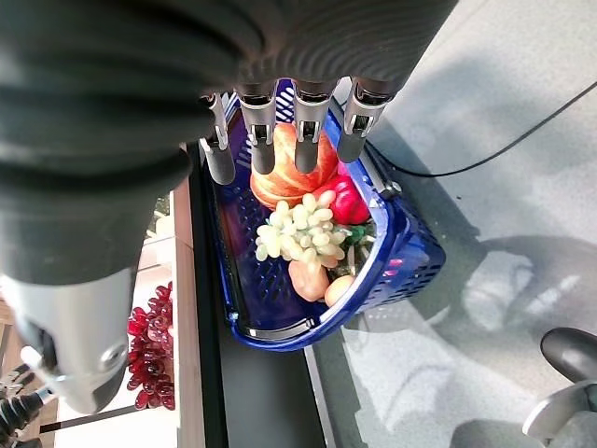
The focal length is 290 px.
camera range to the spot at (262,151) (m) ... 0.162
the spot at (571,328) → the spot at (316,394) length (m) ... 0.526
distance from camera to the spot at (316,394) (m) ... 0.747
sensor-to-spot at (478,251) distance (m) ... 0.545
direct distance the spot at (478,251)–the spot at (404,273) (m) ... 0.233
